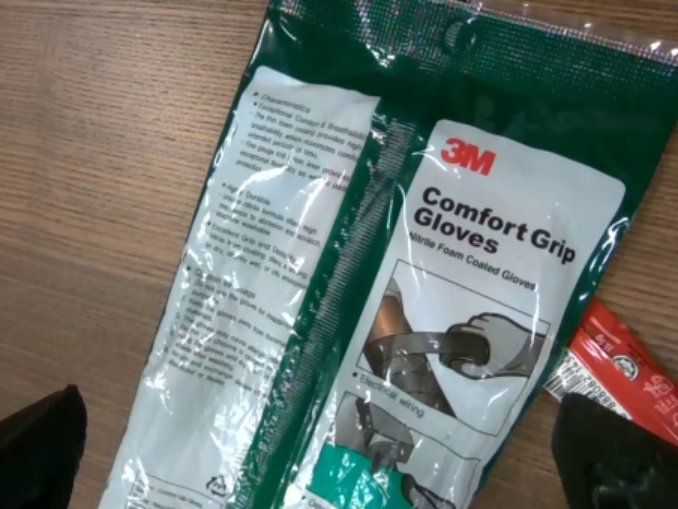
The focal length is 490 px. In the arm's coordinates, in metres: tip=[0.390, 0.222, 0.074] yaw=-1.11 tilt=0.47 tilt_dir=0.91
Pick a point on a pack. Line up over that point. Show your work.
Pack: pixel (324, 472)
Where the gripper would land: (363, 343)
Gap right in the image ~ -0.013 m
Gap up in the image ~ -0.045 m
Image right, in the arm's axes = (cos(yaw), sin(yaw)) = (cos(-1.11), sin(-1.11)) = (0.445, -0.896)
Image up, in the arm's axes = (-sin(yaw), cos(yaw)) = (0.896, 0.445)
Move = gap right * image right + gap up * image up = -0.013 * (0.445, -0.896) + (-0.045) * (0.896, 0.445) = (-0.046, -0.008) m
New position = tip + move = (0.390, 0.222) + (-0.046, -0.008) = (0.344, 0.214) m
Distance to move = sqrt((-0.046)**2 + (-0.008)**2) = 0.047 m
Lined up before moving (within 0.02 m)? 0.047 >= 0.02, so no
